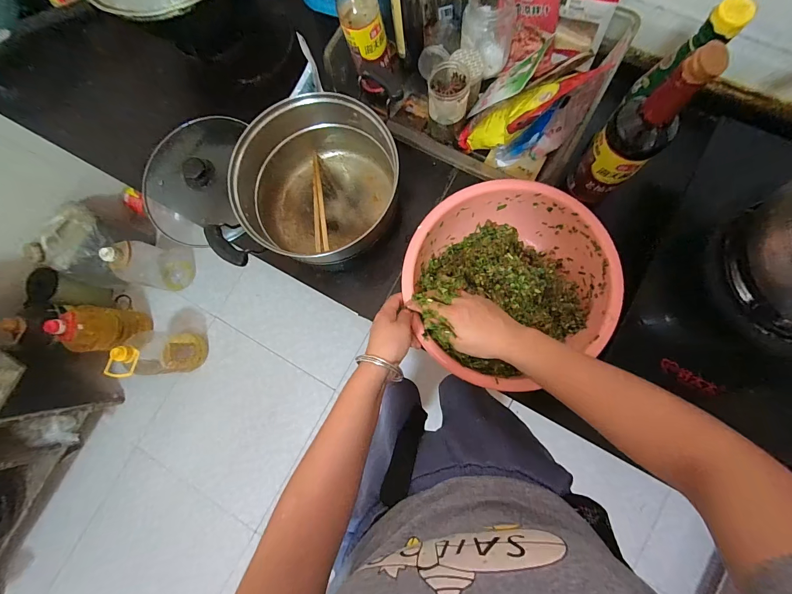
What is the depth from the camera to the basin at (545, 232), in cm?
51.6
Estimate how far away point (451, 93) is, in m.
0.514
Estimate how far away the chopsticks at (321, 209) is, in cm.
55.9
